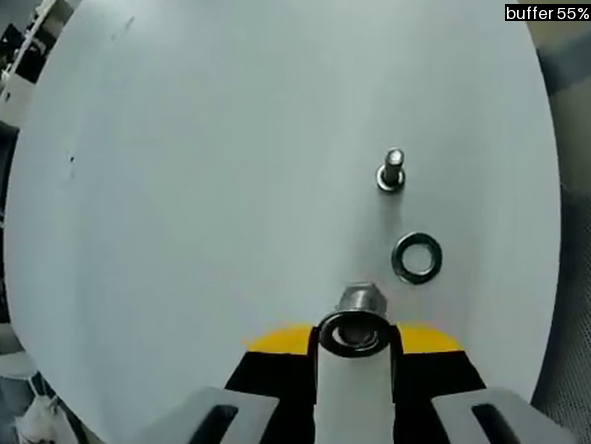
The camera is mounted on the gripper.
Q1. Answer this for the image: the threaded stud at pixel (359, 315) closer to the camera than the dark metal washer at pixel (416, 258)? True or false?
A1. True

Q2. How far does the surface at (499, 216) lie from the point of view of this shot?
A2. Approximately 16.5 centimeters

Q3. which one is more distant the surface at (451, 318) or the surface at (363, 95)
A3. The surface at (363, 95)

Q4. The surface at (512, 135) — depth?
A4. Approximately 16.3 centimeters

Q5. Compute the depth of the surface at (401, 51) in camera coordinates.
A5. Approximately 19.4 centimeters

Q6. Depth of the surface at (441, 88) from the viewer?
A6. Approximately 18.2 centimeters

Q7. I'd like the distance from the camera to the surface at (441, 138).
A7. Approximately 18.1 centimeters

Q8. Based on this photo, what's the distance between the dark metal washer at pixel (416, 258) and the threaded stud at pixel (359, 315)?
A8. Approximately 8.5 centimeters

